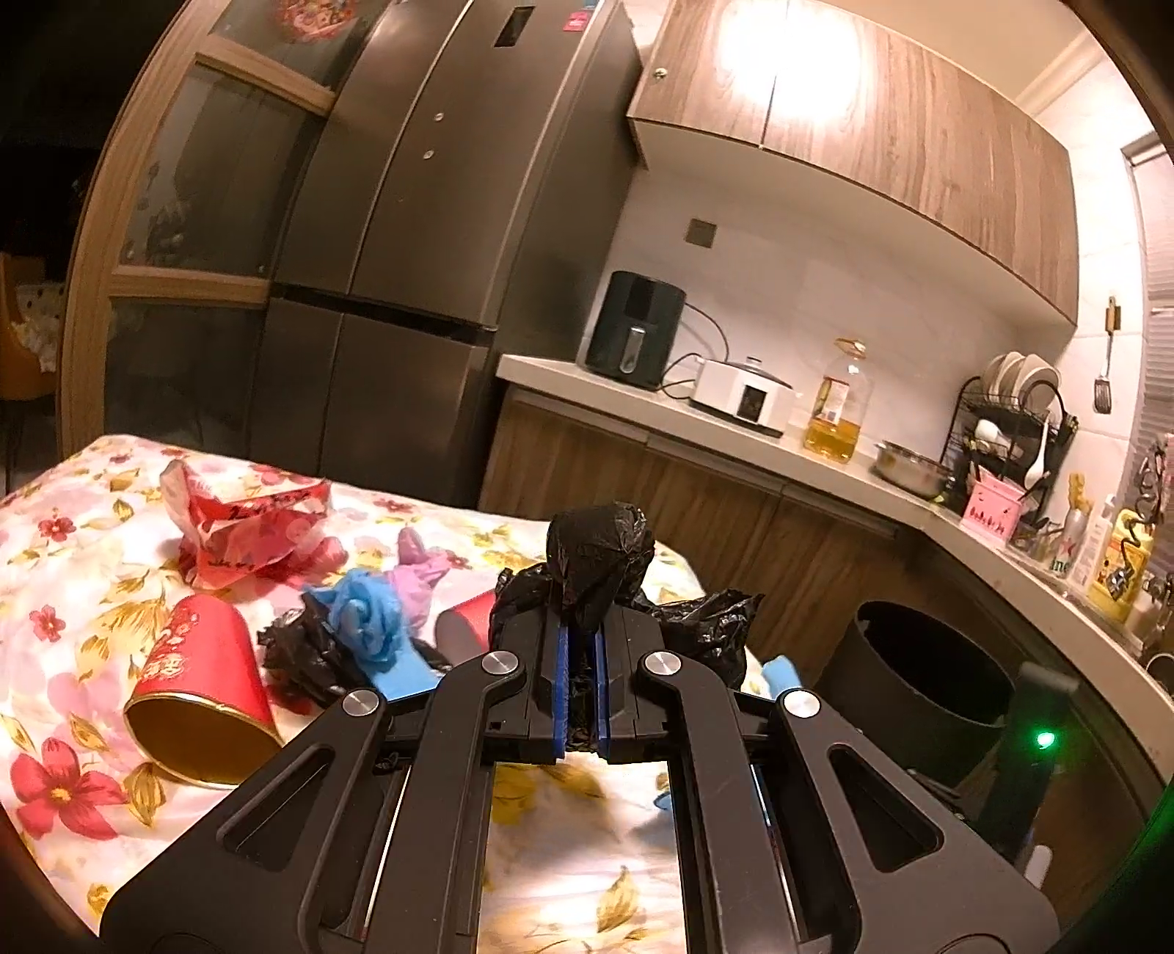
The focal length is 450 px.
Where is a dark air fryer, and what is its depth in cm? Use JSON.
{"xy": [637, 323], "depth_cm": 113.4}
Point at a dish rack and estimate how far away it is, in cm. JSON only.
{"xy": [963, 422], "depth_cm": 110.9}
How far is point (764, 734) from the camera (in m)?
0.063
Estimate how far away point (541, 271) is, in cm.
94.2
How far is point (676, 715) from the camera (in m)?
0.067
